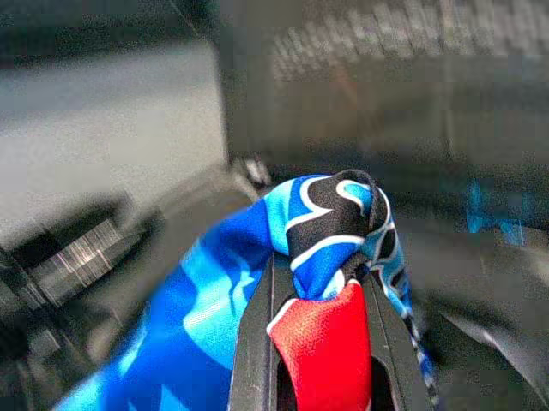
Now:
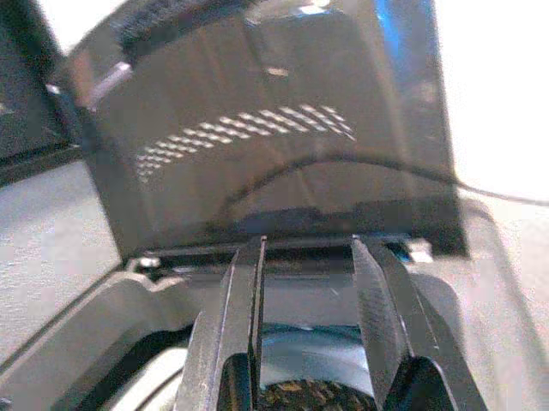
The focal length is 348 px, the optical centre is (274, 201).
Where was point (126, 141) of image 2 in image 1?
[268, 21]
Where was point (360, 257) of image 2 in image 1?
on the gripper
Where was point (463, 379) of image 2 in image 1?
on the gripper
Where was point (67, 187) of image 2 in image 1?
[183, 68]
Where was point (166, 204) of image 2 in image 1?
[294, 108]
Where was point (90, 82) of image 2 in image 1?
out of view
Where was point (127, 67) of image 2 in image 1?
out of view
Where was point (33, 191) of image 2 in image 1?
[151, 63]
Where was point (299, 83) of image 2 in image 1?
out of view
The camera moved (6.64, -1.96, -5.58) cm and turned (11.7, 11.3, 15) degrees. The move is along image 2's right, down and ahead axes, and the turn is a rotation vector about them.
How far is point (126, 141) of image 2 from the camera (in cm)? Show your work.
In image 1: (268, 21)
Lens distortion: small
Corrected for the turn = (268, 21) rotated by (-11.7, -11.3, -15) degrees = (166, 114)
Parallax in x = 166 - 126 = 40 px
Pixels from centre = 166 - 274 = -108 px
Depth = (focal length * move right - pixels from centre * move ahead) / parallax = (348 * 6.64 - (-108) * (-5.58)) / 40 = (2310.72 - 602.64) / 40 = 1708.08 / 40 = 42.7 cm
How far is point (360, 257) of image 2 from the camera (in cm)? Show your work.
In image 1: it moves with the camera, so can't triangulate
Depth: about 10.1 cm
